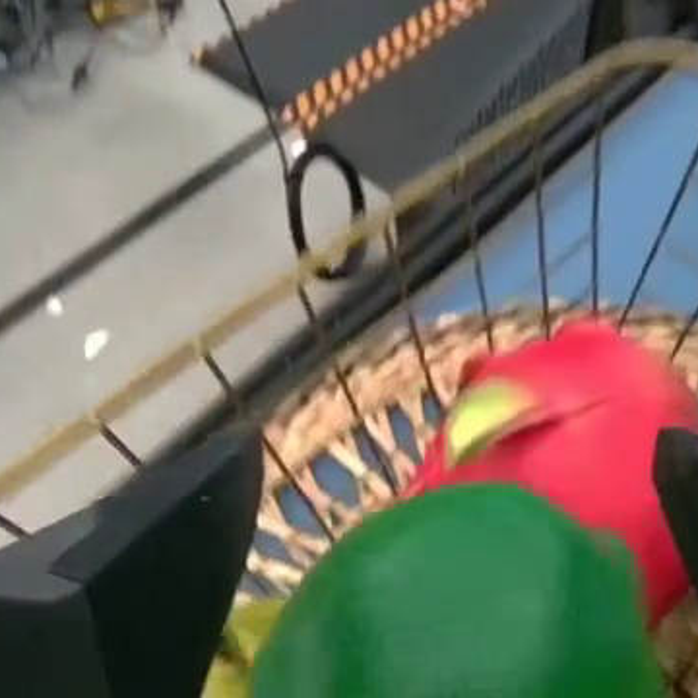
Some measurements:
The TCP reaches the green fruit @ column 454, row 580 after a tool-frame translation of 0 centimetres left, 2 centimetres down and 1 centimetre back.
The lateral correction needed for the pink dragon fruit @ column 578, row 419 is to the right.
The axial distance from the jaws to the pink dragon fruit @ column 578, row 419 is 5 centimetres.
